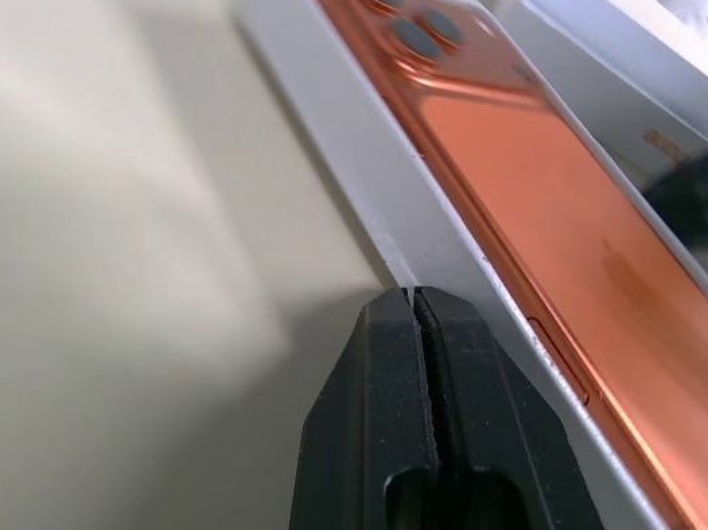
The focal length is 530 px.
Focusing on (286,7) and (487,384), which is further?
(286,7)

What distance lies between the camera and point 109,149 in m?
0.099

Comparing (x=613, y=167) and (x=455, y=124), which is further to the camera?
(x=613, y=167)

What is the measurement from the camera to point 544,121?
0.143 metres

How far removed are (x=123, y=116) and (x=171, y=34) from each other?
0.035 meters

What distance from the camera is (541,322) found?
0.094 m

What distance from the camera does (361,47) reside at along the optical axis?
0.115 metres

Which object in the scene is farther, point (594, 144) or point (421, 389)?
point (594, 144)

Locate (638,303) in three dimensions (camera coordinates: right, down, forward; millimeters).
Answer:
(61, 8, 113)

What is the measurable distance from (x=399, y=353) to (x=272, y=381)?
27 millimetres

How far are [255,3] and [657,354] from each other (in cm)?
12.1

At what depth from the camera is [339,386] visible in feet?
0.222

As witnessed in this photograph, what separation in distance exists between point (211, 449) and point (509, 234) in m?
0.063

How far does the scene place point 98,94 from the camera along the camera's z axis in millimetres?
105

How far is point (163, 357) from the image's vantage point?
0.266ft

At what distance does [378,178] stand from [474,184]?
0.061 ft

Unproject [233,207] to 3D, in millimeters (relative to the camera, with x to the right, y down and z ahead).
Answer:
(-24, -11, 105)

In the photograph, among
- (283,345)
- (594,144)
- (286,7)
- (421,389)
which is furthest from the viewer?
(594,144)

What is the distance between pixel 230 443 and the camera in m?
0.078

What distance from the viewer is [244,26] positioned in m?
0.146

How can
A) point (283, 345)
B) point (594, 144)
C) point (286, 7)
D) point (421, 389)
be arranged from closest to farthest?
point (421, 389)
point (283, 345)
point (286, 7)
point (594, 144)

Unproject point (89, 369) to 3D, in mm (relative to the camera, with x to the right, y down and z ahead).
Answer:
(-38, 15, 76)

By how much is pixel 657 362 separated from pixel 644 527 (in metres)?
0.037
